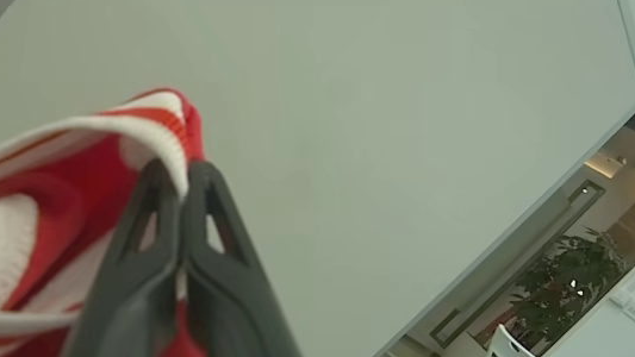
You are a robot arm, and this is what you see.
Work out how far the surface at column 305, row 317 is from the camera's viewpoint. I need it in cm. 100.5 cm
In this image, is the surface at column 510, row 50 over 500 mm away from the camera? yes
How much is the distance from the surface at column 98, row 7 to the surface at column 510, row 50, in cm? 60.0 cm
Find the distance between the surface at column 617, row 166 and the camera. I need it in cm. 445.8 cm
